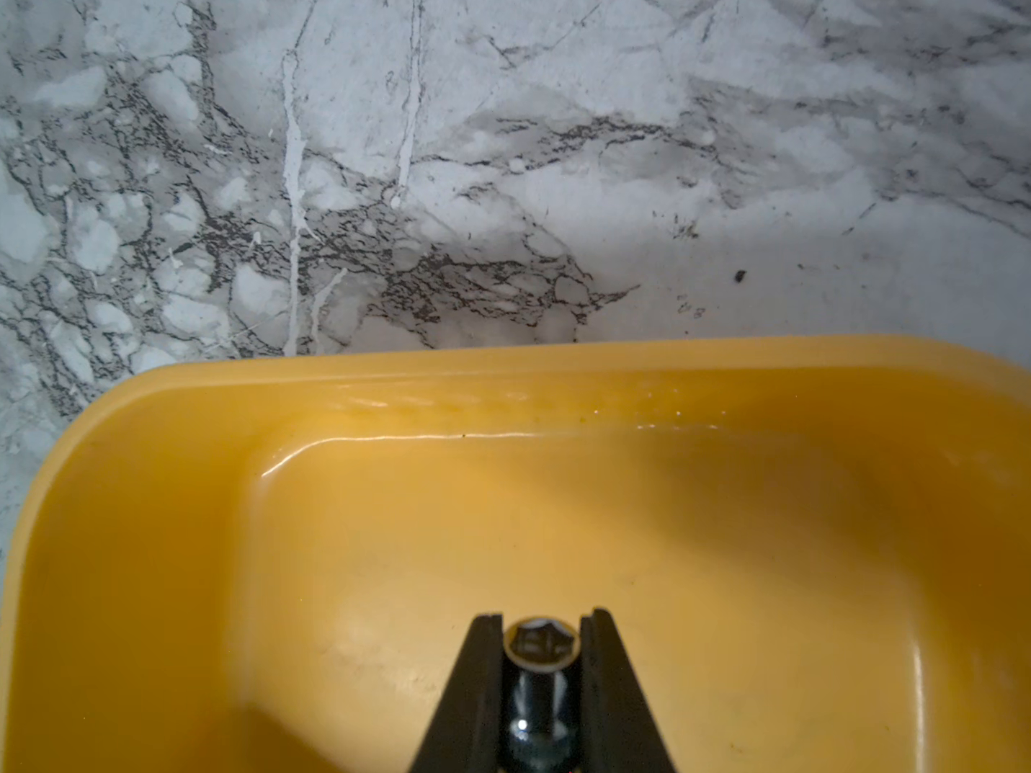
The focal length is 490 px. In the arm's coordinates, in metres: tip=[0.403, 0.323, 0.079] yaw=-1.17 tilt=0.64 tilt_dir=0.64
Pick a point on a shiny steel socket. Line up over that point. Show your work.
Shiny steel socket: at (542, 644)
Where the gripper would land: (544, 648)
Error right in the image ≈ 0.003 m
Error up in the image ≈ 0.007 m
Image right, in the arm's axes = (cos(yaw), sin(yaw)) = (cos(-1.17), sin(-1.17)) = (0.390, -0.921)
Image up, in the arm's axes = (-sin(yaw), cos(yaw)) = (0.921, 0.390)
Move = error right × image right + error up × image up = 0.003 × (0.390, -0.921) + 0.007 × (0.921, 0.390) = (0.008, 0.000) m
Goal = tip + move = (0.403, 0.323) + (0.008, 0.000) = (0.411, 0.323) m
Distance to move = √(0.008² + 0.000²) = 0.008 m
Lined up before the move (within 0.02 m)? 0.008 < 0.02, so yes
